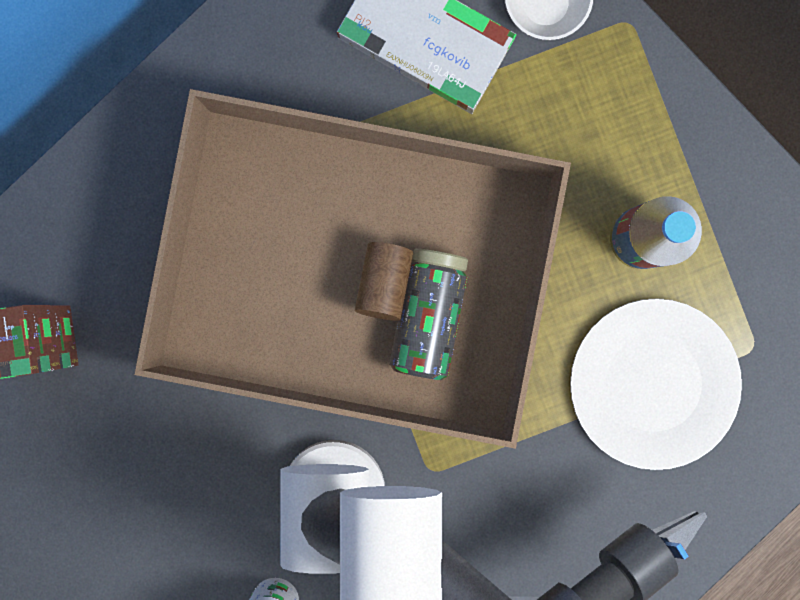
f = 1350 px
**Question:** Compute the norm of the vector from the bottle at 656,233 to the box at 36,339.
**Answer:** Between the bottle at 656,233 and the box at 36,339, the distance is 0.63 metres.

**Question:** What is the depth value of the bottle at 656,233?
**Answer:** The range from the camera to the bottle at 656,233 is 1.33 metres.

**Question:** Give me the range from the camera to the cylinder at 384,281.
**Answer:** From the viewpoint of this photo, the cylinder at 384,281 is 1.43 metres away.

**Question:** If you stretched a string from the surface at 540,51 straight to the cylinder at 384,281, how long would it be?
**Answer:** The actual distance between the surface at 540,51 and the cylinder at 384,281 is close to 0.32 metres.

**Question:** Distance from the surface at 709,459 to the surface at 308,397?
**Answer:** The 3D distance between the surface at 308,397 and the surface at 709,459 comes to 0.45 metres.

